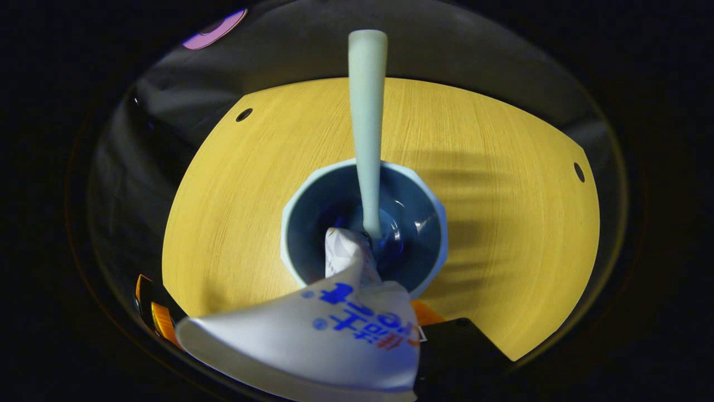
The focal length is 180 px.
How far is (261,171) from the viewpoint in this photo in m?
0.288

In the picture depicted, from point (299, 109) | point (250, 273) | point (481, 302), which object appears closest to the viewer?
point (481, 302)

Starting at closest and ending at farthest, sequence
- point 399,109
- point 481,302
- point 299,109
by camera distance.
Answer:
point 481,302, point 399,109, point 299,109

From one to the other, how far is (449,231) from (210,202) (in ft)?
1.465

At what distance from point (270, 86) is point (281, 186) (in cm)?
40.4

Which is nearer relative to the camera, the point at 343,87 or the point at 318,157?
the point at 318,157

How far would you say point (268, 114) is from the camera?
351 mm

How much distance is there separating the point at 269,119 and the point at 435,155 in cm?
37.2

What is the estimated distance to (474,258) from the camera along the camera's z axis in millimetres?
192

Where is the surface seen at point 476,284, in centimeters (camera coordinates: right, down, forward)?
(15.7, 11.9, 17.8)

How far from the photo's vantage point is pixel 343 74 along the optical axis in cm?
33.4

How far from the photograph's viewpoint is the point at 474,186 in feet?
0.729

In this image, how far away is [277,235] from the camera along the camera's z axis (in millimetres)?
243

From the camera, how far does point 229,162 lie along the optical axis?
0.316 meters

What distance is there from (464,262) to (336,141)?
284mm

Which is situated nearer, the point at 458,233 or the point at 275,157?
the point at 458,233

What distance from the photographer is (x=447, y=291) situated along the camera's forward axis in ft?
0.605

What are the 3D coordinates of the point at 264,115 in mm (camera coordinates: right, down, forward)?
(-237, -259, 354)

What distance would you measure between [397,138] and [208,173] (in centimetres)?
44.1

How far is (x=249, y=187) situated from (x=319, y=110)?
0.226m

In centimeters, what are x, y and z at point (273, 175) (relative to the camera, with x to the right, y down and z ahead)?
(-14.5, -5.9, 28.0)

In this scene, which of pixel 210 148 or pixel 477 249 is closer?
pixel 477 249

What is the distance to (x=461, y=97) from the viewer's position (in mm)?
282
